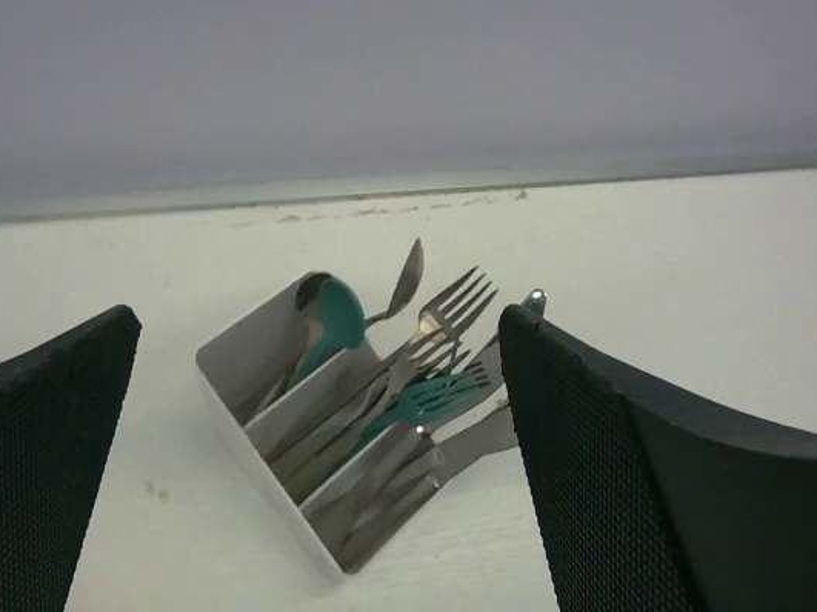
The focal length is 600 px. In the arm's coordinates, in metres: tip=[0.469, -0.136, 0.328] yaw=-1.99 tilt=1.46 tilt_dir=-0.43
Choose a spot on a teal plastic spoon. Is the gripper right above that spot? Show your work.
Teal plastic spoon: at (342, 315)
Going straight down, the gripper lands at: (275, 552)
Gap right in the image ~ 0.029 m
Gap up in the image ~ 0.105 m
Image right, in the arm's axes = (cos(yaw), sin(yaw)) = (cos(-1.99), sin(-1.99)) = (-0.407, -0.913)
Image up, in the arm's axes = (-sin(yaw), cos(yaw)) = (0.913, -0.407)
Move = gap right * image right + gap up * image up = 0.029 * (-0.407, -0.913) + 0.105 * (0.913, -0.407) = (0.084, -0.069) m
New position = tip + move = (0.469, -0.136) + (0.084, -0.069) = (0.553, -0.205) m
Length of the move = sqrt(0.084**2 + (-0.069)**2) = 0.109 m
Lined up (within 0.02 m)? 0.109 >= 0.02, so no
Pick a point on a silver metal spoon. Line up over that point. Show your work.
Silver metal spoon: at (411, 277)
Going straight down, the gripper lands at: (275, 552)
Gap right in the image ~ 0.066 m
Gap up in the image ~ 0.118 m
Image right, in the arm's axes = (cos(yaw), sin(yaw)) = (cos(-1.99), sin(-1.99)) = (-0.407, -0.913)
Image up, in the arm's axes = (-sin(yaw), cos(yaw)) = (0.913, -0.407)
Move = gap right * image right + gap up * image up = 0.066 * (-0.407, -0.913) + 0.118 * (0.913, -0.407) = (0.081, -0.108) m
New position = tip + move = (0.469, -0.136) + (0.081, -0.108) = (0.550, -0.244) m
Length of the move = sqrt(0.081**2 + (-0.108)**2) = 0.135 m
Lined up before moving (within 0.02 m)? 0.135 >= 0.02, so no
